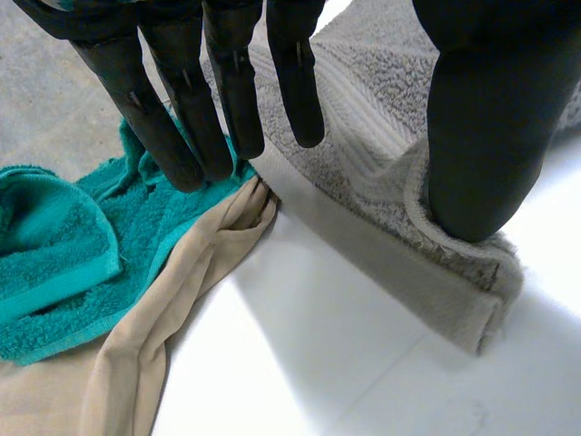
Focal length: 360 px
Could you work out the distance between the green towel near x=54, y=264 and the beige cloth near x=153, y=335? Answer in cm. approximately 8.6 cm
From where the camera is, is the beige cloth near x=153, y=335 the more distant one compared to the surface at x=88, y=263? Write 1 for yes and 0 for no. 0
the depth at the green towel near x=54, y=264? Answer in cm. approximately 20.9 cm
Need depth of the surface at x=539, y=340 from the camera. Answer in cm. approximately 12.3 cm
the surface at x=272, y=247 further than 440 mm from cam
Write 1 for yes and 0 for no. 0
